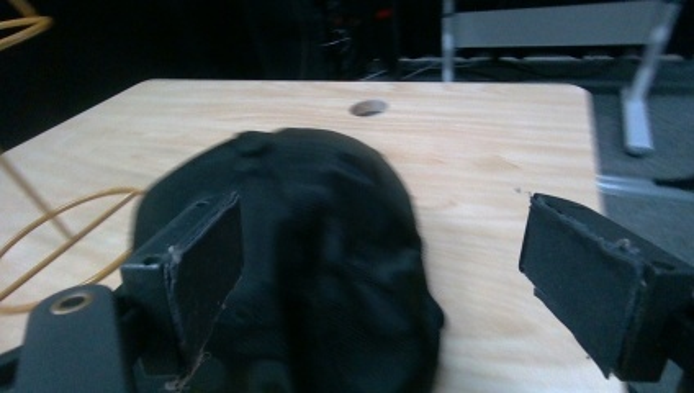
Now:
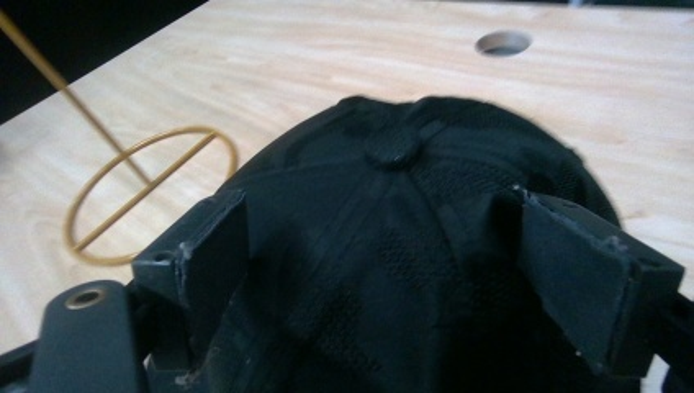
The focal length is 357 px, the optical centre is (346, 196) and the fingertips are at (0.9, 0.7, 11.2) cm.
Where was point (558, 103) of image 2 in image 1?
[403, 143]
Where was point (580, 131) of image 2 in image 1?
[414, 158]
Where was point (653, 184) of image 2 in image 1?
[461, 185]
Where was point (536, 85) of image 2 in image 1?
[388, 133]
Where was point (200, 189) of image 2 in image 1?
[122, 236]
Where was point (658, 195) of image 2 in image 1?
[463, 192]
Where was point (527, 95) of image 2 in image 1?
[384, 140]
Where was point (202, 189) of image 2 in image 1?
[124, 235]
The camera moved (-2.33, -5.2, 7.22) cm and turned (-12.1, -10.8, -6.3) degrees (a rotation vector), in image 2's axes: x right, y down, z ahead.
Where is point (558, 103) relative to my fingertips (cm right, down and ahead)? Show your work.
In image 1: (403, 143)
Lens distortion: small
Corrected for the turn = (403, 143) rotated by (12.1, 10.8, 6.3) degrees = (491, 68)
Disparity in x = 491 - 558 = -67 px
Pixels from centre = 491 - 346 = 145 px
Depth = (focal length × move right - pixels from centre × move ahead) / disparity = (357 × (-2.33) - 145 × 7.22) / (-67) = (-831.81 - 1046.9) / (-67) = -1878.71 / (-67) = 28.0 cm
Right of the camera ≈ 16.8 cm
Down from the camera ≈ -7.3 cm
From the fingertips = (right, down, depth) - fingertips = (16.8, -7.3, 28.0) - (0.9, 0.7, 11.2) = (15.9, -8.0, 16.8) cm
Between the fingers? no
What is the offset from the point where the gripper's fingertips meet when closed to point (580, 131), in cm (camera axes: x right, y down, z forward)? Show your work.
In image 1: (414, 158)
Lens distortion: small
Corrected for the turn = (414, 158) rotated by (12.1, 10.8, 6.3) degrees = (501, 87)
Disparity in x = 501 - 580 = -79 px
Pixels from centre = 501 - 346 = 155 px
Depth = (focal length × move right - pixels from centre × move ahead) / disparity = (357 × (-2.33) - 155 × 7.22) / (-79) = (-831.81 - 1119.1) / (-79) = -1950.91 / (-79) = 24.7 cm
Right of the camera = (x - centre x) × depth / focal length = (580 - 346) × 24.7 / 357 = 16.2 cm
Down from the camera = (y - centre y) × depth / focal length = (131 - 196) × 24.7 / 357 = -4.5 cm
From the fingertips = (right, down, depth) - fingertips = (16.2, -4.5, 24.7) - (0.9, 0.7, 11.2) = (15.3, -5.2, 13.5) cm
Between the fingers? no
